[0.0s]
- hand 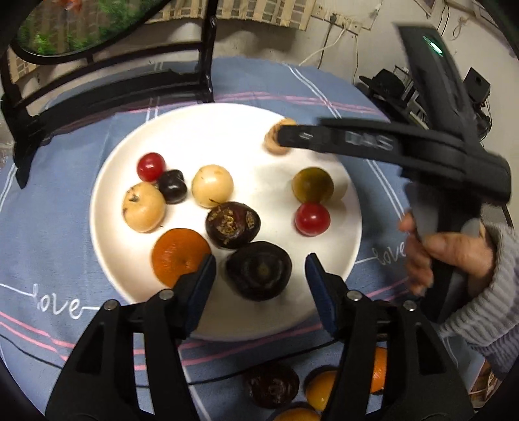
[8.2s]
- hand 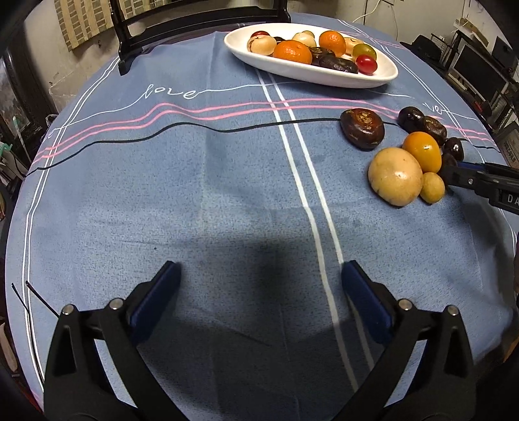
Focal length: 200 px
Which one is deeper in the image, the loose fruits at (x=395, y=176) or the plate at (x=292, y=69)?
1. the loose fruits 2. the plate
2.

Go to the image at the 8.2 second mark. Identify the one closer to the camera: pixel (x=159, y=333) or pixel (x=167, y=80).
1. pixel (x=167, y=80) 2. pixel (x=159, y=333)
2.

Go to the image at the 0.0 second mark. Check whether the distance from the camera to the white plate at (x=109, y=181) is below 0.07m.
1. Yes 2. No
2.

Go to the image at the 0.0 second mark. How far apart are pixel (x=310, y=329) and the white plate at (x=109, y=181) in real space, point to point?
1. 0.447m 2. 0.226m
2.

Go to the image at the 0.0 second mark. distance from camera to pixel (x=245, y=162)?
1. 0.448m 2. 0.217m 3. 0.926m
2.

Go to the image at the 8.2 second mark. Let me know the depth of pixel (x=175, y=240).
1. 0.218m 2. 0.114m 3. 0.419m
2.

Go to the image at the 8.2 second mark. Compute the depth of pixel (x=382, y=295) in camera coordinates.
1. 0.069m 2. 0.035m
1.

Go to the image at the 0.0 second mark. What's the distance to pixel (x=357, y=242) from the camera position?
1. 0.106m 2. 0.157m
2.

